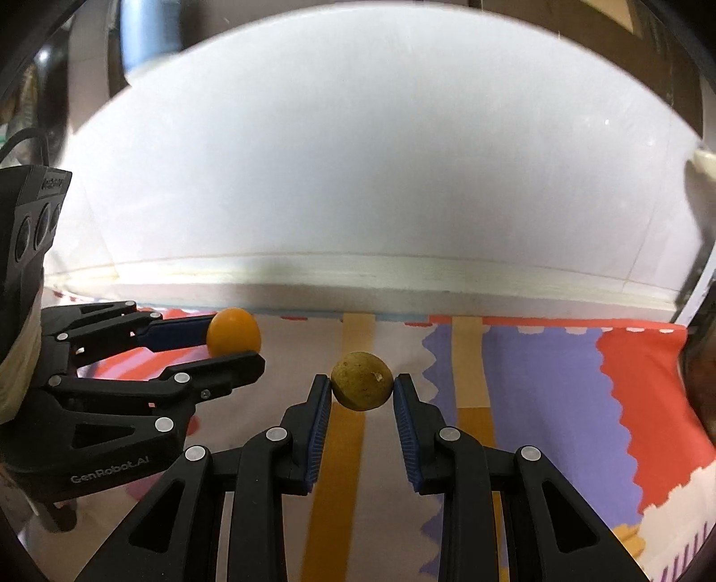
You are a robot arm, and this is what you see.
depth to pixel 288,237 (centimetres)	20.7
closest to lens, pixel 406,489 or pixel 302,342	pixel 406,489
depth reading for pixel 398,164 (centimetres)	16.0
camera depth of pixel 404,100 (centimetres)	13.0
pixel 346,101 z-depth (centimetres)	13.3
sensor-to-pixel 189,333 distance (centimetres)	13.3
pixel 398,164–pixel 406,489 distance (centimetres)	20.1
